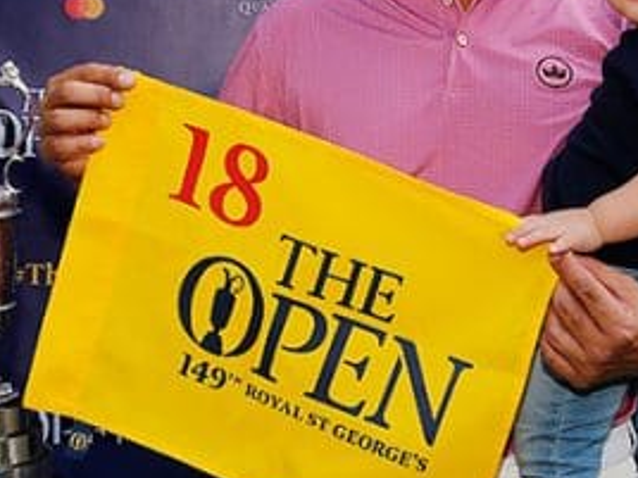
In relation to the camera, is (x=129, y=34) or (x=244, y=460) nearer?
(x=244, y=460)

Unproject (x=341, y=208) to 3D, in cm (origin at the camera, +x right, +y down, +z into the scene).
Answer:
(3, -4, 162)

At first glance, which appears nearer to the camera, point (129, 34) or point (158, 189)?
point (158, 189)

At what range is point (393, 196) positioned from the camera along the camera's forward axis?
1.60 meters

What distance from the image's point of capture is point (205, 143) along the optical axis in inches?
65.2

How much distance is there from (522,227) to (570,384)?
210mm

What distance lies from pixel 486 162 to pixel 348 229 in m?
0.22

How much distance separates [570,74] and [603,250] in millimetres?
257

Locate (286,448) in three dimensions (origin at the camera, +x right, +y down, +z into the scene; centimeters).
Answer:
(-4, 25, 165)

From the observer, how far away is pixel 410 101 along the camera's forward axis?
68.9 inches

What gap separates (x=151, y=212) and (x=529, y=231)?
0.48 m

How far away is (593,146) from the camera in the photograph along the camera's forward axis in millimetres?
1561

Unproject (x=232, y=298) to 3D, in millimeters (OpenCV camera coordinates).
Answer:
(-107, 73, 1660)

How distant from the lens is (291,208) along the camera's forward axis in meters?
1.64

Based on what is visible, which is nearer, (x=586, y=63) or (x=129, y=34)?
(x=586, y=63)

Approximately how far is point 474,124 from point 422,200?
183 mm

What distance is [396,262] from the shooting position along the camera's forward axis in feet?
5.29

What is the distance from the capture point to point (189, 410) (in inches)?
65.8

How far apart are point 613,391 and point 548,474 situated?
5.0 inches

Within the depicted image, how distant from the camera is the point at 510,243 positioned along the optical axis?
1.55 m

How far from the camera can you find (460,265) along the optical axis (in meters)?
1.59
